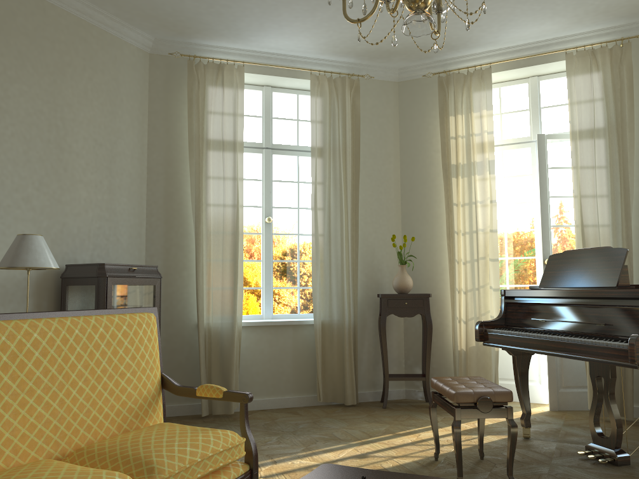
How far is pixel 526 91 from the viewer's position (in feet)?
19.7

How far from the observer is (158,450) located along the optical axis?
2121mm

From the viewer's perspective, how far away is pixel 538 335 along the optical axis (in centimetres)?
383

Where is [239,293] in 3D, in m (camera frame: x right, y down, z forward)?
(-0.77, 0.52, 5.41)

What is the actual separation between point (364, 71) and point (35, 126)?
3386 millimetres

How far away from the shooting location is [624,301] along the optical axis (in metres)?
3.44

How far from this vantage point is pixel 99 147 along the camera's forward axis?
491 centimetres

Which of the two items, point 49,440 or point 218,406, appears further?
point 218,406

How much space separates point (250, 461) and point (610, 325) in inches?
92.8

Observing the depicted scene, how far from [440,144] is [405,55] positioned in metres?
1.00

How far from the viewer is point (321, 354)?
18.8 feet

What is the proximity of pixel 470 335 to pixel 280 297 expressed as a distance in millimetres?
1992

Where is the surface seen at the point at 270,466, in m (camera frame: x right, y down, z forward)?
(-0.32, 1.51, 3.75)

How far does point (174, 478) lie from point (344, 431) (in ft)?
9.20

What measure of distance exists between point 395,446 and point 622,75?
12.7ft

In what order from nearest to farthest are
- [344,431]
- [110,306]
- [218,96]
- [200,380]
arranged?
1. [110,306]
2. [344,431]
3. [200,380]
4. [218,96]

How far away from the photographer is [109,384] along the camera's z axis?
245 cm

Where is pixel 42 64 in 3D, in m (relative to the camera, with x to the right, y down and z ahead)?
(-2.19, -1.38, 4.45)

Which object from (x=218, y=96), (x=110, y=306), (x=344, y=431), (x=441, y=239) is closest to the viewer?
(x=110, y=306)

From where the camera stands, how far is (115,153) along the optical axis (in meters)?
5.08

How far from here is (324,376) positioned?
18.7ft
